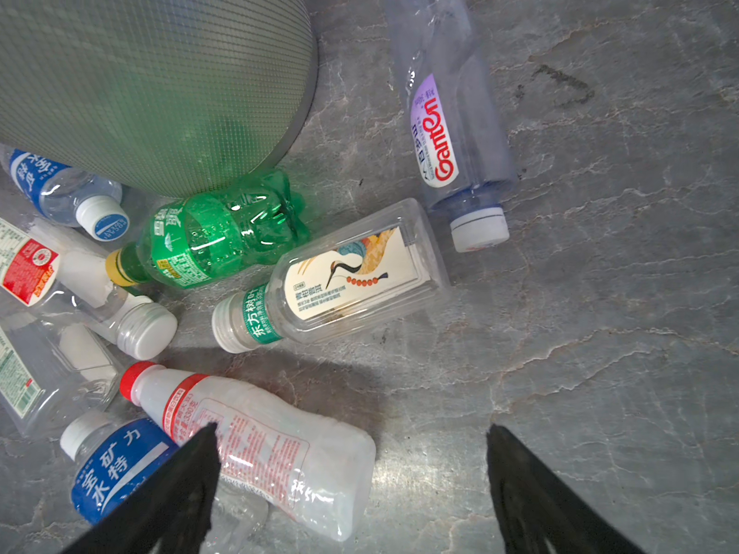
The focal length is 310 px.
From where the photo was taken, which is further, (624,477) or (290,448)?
(624,477)

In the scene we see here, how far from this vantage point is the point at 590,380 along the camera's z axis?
0.208 meters

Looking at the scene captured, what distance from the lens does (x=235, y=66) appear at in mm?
176

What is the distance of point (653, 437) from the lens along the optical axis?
0.658 feet

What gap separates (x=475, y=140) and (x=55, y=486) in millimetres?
443

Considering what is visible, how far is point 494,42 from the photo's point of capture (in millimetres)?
235

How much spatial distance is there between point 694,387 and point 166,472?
273 millimetres

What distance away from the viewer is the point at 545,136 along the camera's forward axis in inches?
8.82

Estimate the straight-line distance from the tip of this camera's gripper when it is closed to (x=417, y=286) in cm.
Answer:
8.7

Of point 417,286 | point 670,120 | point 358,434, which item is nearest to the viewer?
point 417,286

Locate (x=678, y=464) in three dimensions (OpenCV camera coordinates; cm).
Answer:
(18.0, 10.3, 19.8)

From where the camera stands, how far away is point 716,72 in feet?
0.689

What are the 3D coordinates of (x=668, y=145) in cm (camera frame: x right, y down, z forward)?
(19.1, -7.9, 21.1)

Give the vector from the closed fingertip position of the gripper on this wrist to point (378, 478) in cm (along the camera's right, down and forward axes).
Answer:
(0.7, 8.4, 12.8)

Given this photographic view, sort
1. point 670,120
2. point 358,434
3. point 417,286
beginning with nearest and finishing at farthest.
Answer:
1. point 417,286
2. point 358,434
3. point 670,120

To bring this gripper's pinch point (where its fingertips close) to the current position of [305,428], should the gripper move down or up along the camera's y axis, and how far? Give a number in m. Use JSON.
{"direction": "down", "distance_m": 0.037}

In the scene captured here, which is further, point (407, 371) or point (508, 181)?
point (407, 371)

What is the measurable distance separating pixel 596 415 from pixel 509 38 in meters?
0.251

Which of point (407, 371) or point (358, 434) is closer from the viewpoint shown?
point (358, 434)

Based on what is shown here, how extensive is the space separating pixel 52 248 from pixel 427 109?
292mm

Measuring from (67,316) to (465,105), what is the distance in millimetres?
324

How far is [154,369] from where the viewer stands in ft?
0.784

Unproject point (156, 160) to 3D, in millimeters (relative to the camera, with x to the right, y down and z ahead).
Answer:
(-140, -71, 192)

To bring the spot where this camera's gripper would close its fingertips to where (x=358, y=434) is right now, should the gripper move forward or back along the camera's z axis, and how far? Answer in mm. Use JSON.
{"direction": "forward", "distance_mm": 96}

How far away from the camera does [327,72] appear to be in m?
0.257

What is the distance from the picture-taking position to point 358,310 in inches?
6.89

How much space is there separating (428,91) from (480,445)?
0.214m
